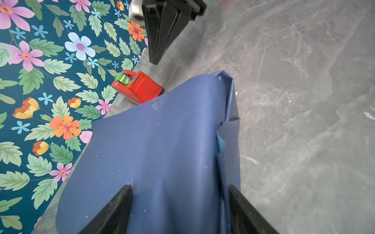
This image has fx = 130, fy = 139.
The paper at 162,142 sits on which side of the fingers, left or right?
left
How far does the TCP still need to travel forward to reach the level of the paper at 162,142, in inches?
0.9
